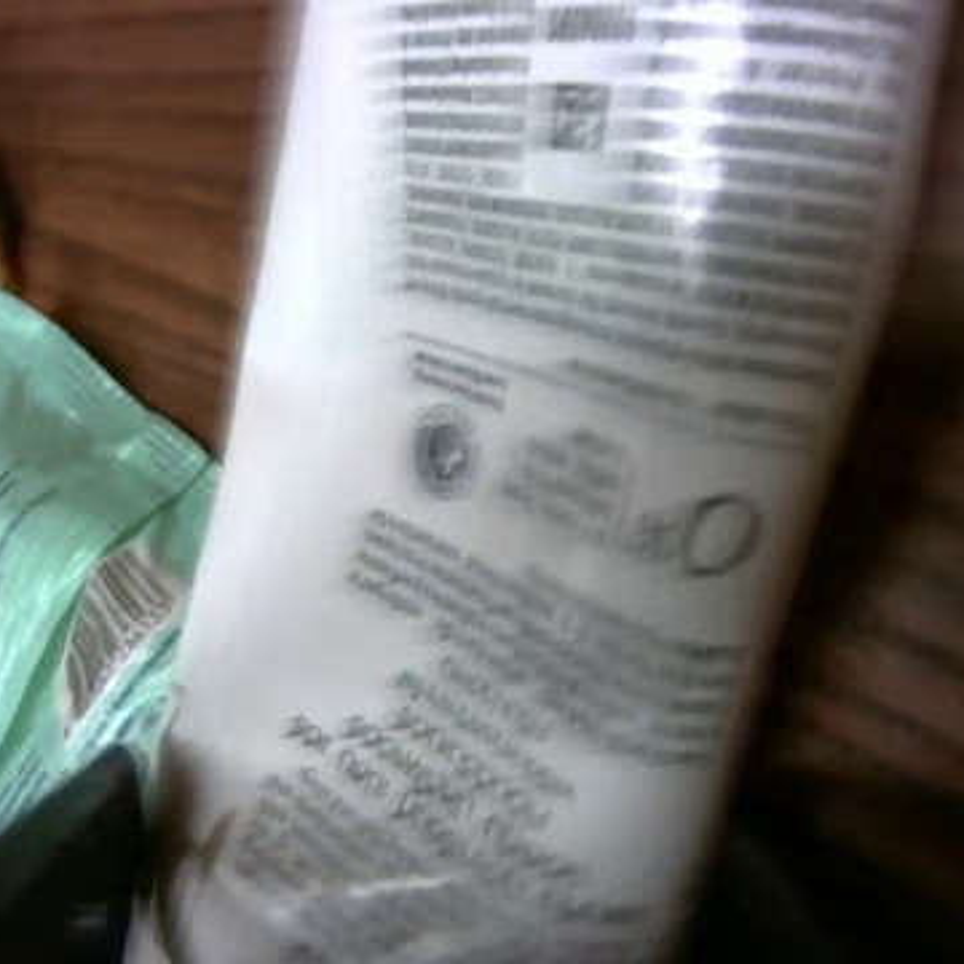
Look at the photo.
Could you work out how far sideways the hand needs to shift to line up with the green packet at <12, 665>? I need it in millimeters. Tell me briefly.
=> Something like 60 millimeters left.
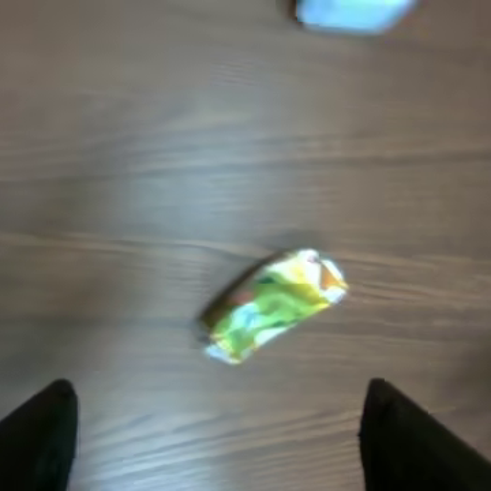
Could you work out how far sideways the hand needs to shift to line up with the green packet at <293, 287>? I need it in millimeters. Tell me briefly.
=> Something like 72 millimeters right.
